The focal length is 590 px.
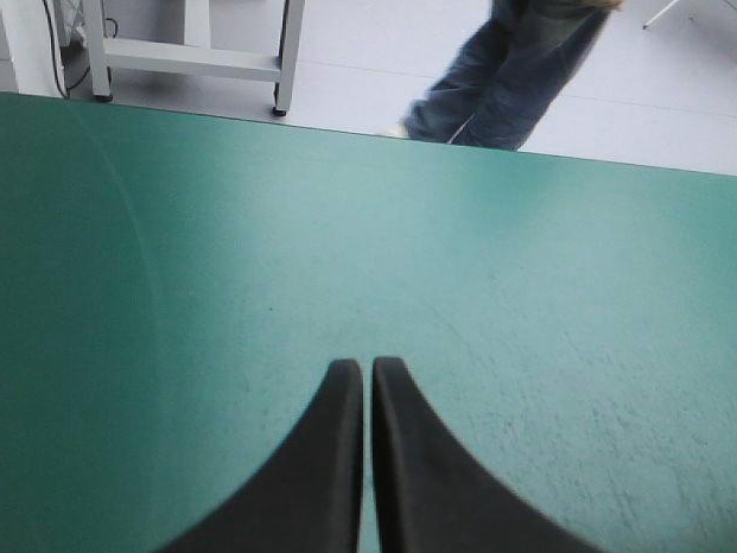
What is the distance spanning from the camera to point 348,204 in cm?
53.2

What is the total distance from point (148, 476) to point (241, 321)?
0.12 m

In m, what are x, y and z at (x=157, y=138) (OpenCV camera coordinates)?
(-0.192, -0.126, 0.529)

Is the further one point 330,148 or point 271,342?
point 330,148

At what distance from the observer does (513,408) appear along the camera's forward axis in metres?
0.43

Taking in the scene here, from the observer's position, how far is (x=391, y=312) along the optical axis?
461 millimetres

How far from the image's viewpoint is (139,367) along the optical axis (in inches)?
14.80

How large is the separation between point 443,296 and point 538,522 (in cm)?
42.3

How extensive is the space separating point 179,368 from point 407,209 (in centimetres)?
26.0

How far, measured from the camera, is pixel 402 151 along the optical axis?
1.999ft

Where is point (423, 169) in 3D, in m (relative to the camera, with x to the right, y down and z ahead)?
(0.056, -0.110, 0.596)

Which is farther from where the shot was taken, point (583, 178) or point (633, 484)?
point (583, 178)

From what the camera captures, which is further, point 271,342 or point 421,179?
point 421,179

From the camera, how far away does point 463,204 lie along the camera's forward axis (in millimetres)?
574

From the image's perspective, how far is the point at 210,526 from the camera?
0.216 feet

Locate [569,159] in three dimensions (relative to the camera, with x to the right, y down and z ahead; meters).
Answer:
(0.231, -0.135, 0.676)

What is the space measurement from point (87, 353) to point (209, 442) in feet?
0.32

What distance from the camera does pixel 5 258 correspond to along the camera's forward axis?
406mm

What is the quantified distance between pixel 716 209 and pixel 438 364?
0.44 metres

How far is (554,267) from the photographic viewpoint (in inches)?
21.46

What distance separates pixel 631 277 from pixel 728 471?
7.37 inches
